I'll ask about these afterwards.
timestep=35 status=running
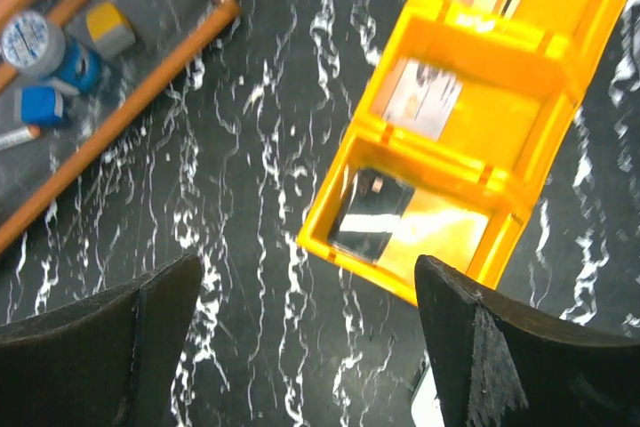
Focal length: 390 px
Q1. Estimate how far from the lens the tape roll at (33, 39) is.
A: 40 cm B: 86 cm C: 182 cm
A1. A

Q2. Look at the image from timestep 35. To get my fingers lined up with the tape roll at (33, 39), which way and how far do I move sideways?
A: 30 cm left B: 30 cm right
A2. A

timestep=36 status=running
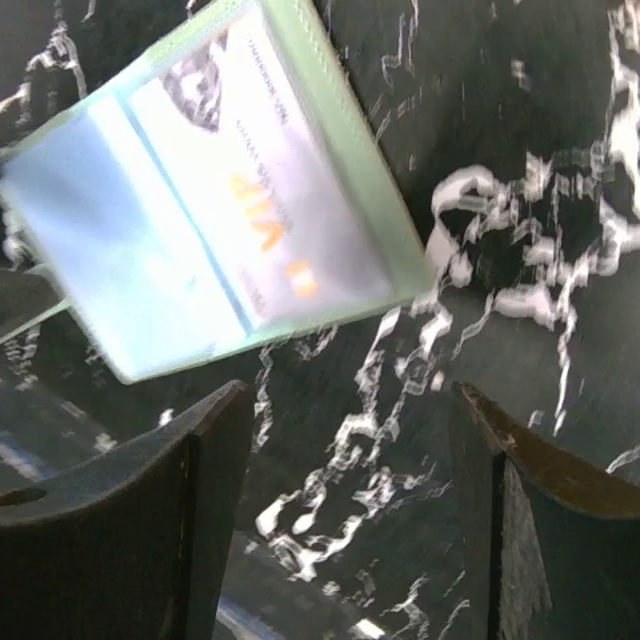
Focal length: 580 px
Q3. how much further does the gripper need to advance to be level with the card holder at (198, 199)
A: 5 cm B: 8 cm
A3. B

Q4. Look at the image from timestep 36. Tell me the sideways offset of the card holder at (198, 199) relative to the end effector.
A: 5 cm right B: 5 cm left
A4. B

